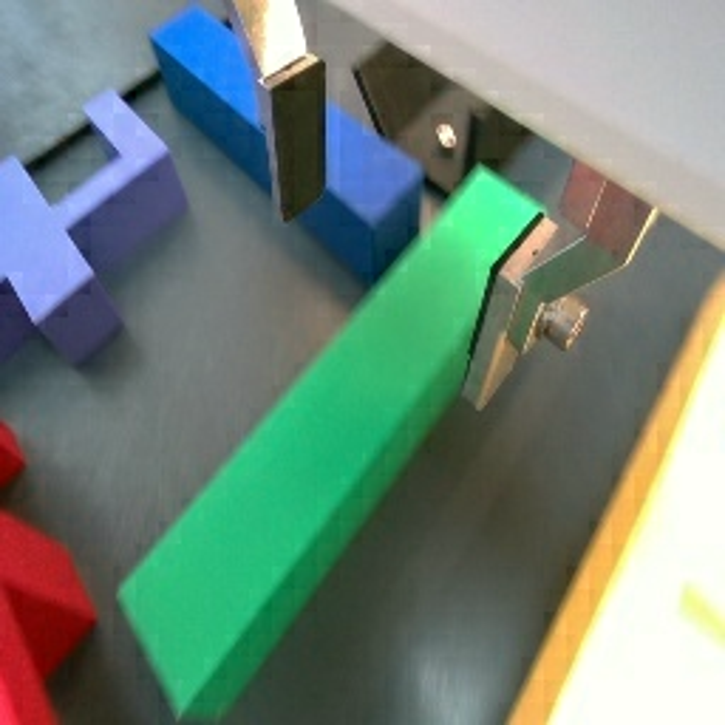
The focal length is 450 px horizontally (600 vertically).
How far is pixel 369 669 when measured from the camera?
0.16 metres

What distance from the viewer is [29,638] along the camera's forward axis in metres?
0.15

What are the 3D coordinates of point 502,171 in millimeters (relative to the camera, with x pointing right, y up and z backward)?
(88, 87, -263)

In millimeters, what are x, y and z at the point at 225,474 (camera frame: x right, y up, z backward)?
(-45, -29, -155)

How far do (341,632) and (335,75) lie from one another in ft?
0.90

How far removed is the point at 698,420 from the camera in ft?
0.44

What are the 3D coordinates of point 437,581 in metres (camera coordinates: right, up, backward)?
(0.032, -0.062, -0.170)

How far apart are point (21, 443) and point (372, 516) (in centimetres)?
16.8

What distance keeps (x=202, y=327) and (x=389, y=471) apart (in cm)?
11.5

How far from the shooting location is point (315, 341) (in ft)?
0.72

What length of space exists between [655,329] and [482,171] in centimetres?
10.1

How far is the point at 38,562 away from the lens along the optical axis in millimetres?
156

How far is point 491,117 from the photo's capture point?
21.6 cm

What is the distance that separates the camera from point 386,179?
211mm

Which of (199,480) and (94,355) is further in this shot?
(94,355)

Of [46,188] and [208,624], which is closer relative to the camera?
[208,624]

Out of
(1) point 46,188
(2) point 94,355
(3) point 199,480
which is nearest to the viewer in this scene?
(3) point 199,480

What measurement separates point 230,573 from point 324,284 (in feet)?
0.42

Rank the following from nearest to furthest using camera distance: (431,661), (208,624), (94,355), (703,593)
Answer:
1. (703,593)
2. (208,624)
3. (431,661)
4. (94,355)

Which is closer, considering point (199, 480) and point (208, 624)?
point (208, 624)

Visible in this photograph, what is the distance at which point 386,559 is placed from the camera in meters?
0.17

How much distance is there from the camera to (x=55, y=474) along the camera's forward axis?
19.9 centimetres

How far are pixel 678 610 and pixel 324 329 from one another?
0.523ft
